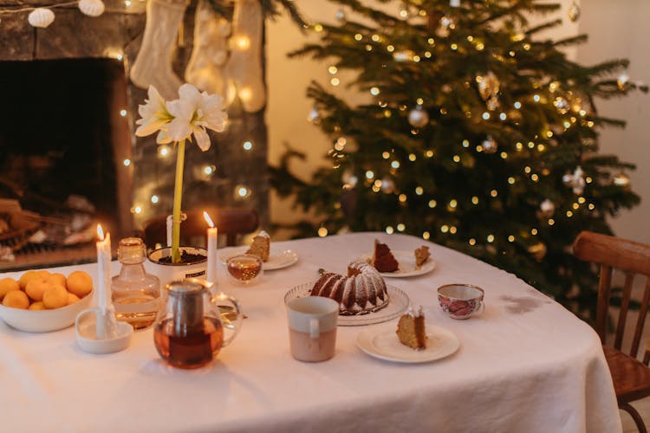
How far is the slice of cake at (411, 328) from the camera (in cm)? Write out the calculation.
Edge pixels: (413, 307), (413, 349)
Actual size ≈ 7.3 cm
Size in the image = 349 − 307 = 42 px
Focal length ≈ 690 px
Distance from the camera = focal length × actual size ÷ size in the image = 690 × 7.3 ÷ 42 = 119.9 cm
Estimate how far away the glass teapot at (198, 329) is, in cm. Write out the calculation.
Edge pixels: (194, 279), (194, 369)
Actual size ≈ 14.5 cm
Size in the image = 369 − 279 = 90 px
Distance from the camera = focal length × actual size ÷ size in the image = 690 × 14.5 ÷ 90 = 111.2 cm
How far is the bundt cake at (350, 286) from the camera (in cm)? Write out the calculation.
Edge pixels: (309, 291), (387, 290)
Actual size ≈ 15.5 cm
Size in the image = √((387 − 309)² + (291 − 290)²) = 78 px
Distance from the camera = focal length × actual size ÷ size in the image = 690 × 15.5 ÷ 78 = 137.1 cm
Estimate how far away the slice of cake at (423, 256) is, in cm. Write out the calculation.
Edge pixels: (421, 245), (421, 267)
Actual size ≈ 5.2 cm
Size in the image = 267 − 245 = 22 px
Distance from the camera = focal length × actual size ÷ size in the image = 690 × 5.2 ÷ 22 = 163.1 cm
